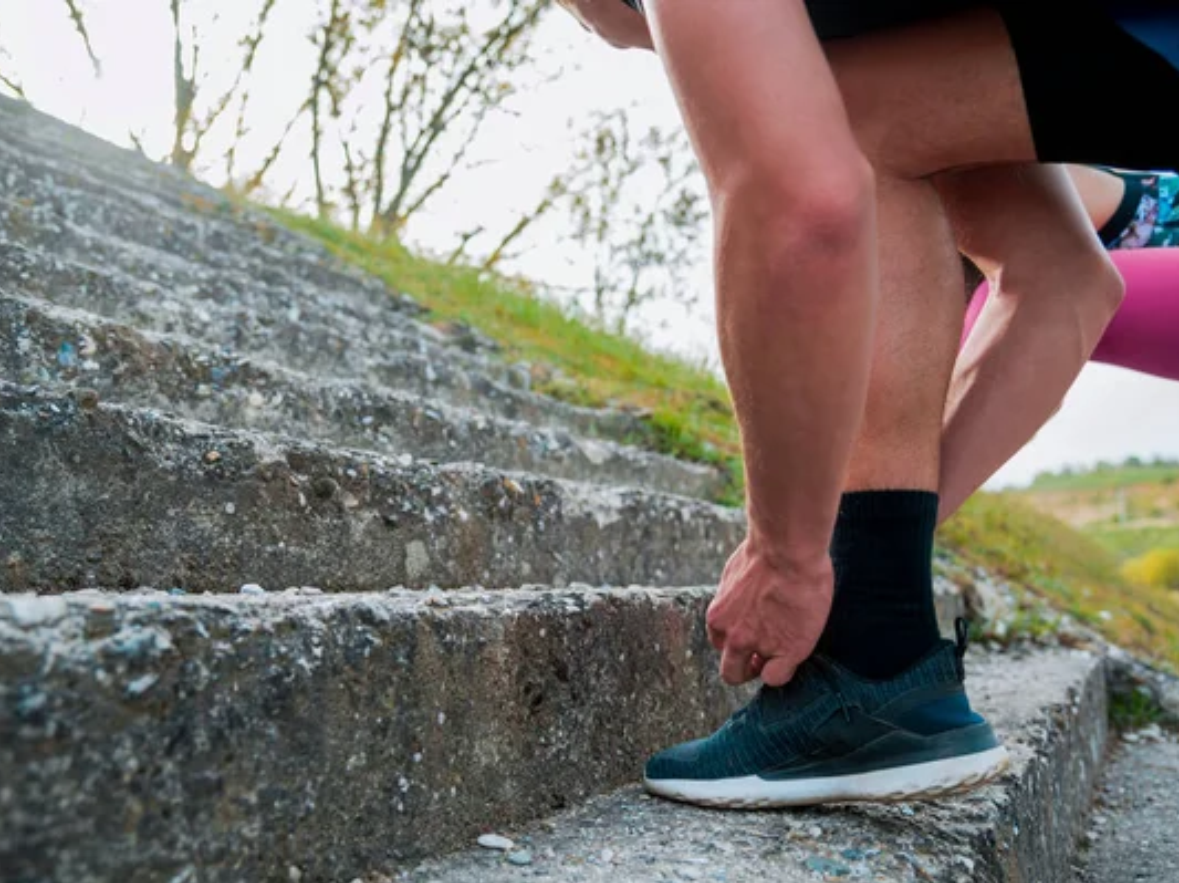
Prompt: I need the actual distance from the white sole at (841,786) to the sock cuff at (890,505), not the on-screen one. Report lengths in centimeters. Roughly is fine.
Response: About 24 cm, straight-line.

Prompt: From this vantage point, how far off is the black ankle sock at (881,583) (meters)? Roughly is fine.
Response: It's about 1.07 m away.

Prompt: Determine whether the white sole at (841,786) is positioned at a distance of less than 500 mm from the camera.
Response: no

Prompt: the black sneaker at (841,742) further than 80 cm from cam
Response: yes

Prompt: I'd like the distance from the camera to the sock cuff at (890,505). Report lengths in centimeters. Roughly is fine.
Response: It's roughly 107 cm from the lens.

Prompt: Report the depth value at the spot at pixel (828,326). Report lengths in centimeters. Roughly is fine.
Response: About 89 cm.

